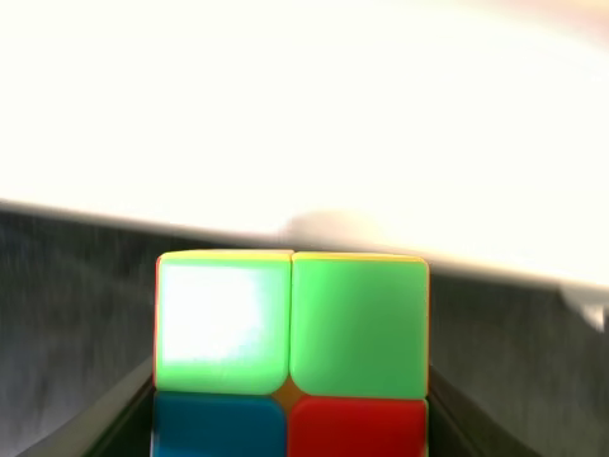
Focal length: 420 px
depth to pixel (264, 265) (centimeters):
9
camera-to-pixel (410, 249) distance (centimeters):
24
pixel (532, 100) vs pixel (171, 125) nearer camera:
pixel (171, 125)
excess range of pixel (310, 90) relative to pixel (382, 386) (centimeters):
17
